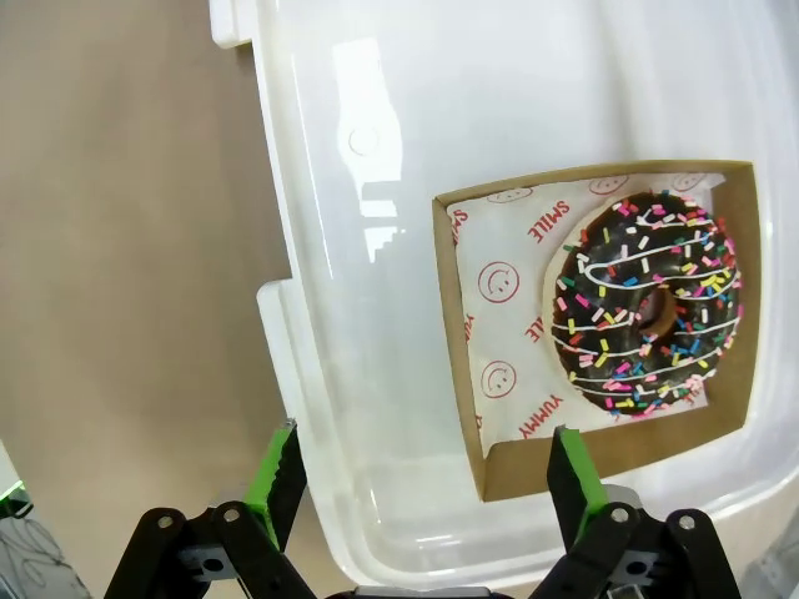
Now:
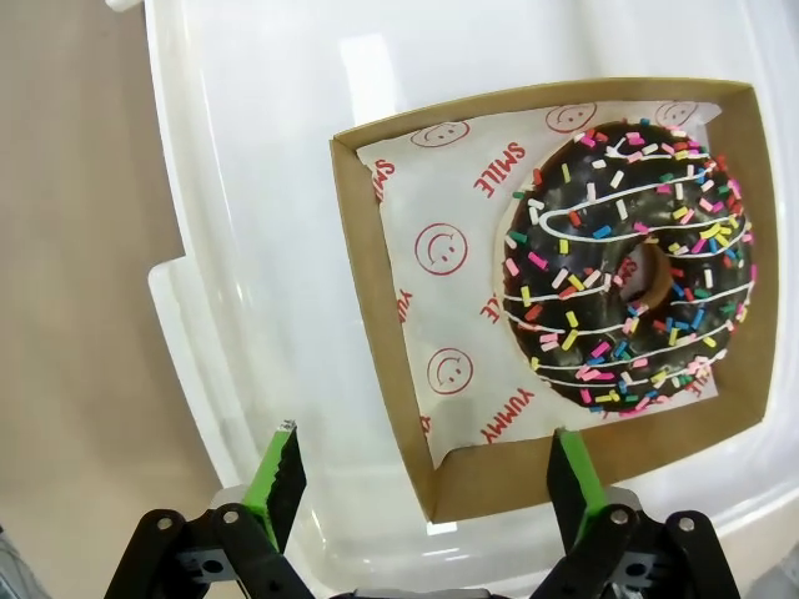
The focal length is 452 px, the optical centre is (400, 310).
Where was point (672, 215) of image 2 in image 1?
[681, 268]
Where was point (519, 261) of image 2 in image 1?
[568, 299]
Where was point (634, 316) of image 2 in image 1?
[648, 342]
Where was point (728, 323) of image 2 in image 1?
[717, 350]
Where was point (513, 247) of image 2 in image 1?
[563, 289]
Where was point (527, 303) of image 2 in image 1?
[572, 331]
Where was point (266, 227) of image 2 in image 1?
[357, 257]
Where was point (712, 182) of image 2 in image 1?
[712, 244]
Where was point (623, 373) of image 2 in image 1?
[637, 386]
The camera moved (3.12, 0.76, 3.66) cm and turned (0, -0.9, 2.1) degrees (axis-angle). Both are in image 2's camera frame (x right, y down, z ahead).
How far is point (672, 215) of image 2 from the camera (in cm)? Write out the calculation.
Same point in image 1: (681, 268)
Lens distortion: too large to triangulate
Depth by eye ≈ 11.3 cm
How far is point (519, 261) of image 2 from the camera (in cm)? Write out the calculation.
Same point in image 1: (568, 299)
Lens distortion: too large to triangulate
Depth by eye ≈ 12.2 cm
